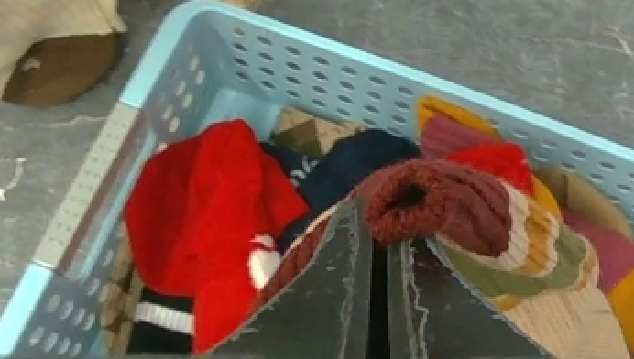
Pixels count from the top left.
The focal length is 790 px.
Work out how far pixel (x=118, y=152) is from the camera's viewpoint. Reply in plain English.
From the lens, pixel (x=118, y=152) is about 360 millimeters away.
Along the viewing direction, how far away is pixel (x=607, y=229)? Reply in plain English.
Relative to the camera, pixel (x=607, y=229) sits at a depth of 387 millimeters.
depth of pixel (x=297, y=94)
Reply in plain English.
From where the picture was taken, pixel (x=297, y=94) is about 431 millimeters away.
Depth of pixel (x=444, y=68) from the viewer? Reply in plain English.
The distance between the camera and pixel (x=444, y=68) comes out to 467 millimeters.
Straight-line distance, pixel (x=625, y=187) to pixel (x=118, y=152)? Reply in plain English.
Pixel (x=118, y=152) lies at a distance from pixel (x=625, y=187) of about 243 millimeters.
Tell me the distance between the camera and pixel (x=625, y=187). Reply in plain English.
The distance between the lens and pixel (x=625, y=187) is 384 millimeters.
Distance, pixel (x=297, y=94) to pixel (x=253, y=132)? Reply in plain English.
The distance of pixel (x=297, y=94) from pixel (x=253, y=132) is about 40 millimeters.
What's the depth to pixel (x=253, y=132)? Reply in plain English.
The camera is separated from pixel (x=253, y=132) by 406 millimeters.
